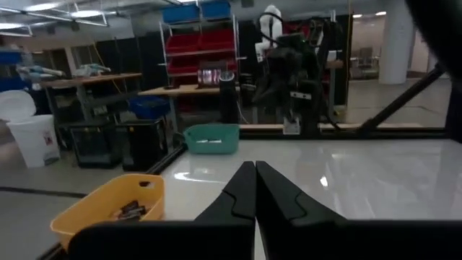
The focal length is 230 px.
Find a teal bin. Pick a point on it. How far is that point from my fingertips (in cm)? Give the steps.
Where the fingertips would meet: at (254, 173), depth ~ 11.0 cm
Teal bin: at (214, 144), depth ~ 63.8 cm
Forward = object depth - fingertip depth = 63.8 - 11.0 = 52.8 cm
Right of the fingertips ~ -6.1 cm
Down from the fingertips ~ 1.5 cm
Total distance = sqrt(forward**2 + right**2 + down**2) = sqrt(52.8**2 + (-6.1)**2 + 1.5**2) = 53.2 cm
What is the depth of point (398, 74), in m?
4.714
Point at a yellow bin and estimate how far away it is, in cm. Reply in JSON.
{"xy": [140, 187], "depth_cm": 42.7}
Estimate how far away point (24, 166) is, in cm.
294.1
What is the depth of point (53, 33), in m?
4.468
